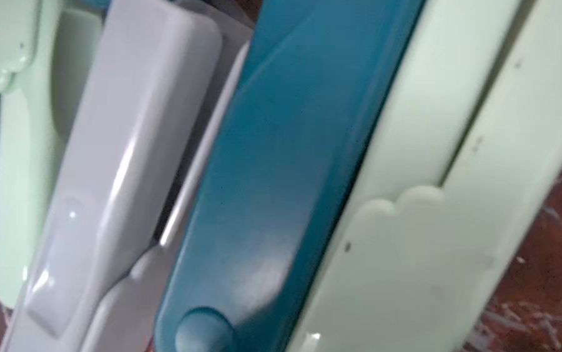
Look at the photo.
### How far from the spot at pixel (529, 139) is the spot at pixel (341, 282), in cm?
4.6 cm

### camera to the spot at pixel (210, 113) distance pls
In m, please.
0.107 m

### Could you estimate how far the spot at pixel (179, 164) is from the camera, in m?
0.111 m

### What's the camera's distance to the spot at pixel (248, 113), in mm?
94 mm

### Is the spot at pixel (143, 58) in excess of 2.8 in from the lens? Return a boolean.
True

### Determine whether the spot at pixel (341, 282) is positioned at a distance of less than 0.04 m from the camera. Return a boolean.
False

